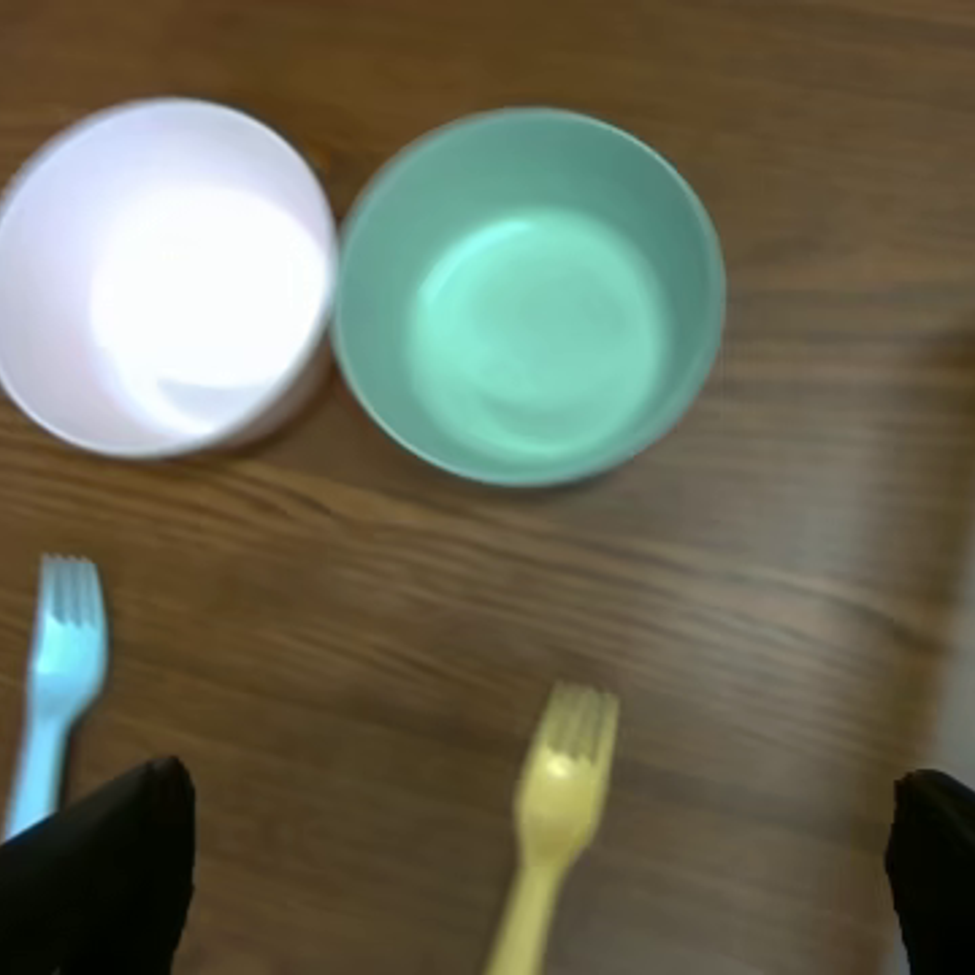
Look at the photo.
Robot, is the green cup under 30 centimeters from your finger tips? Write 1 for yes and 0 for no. 1
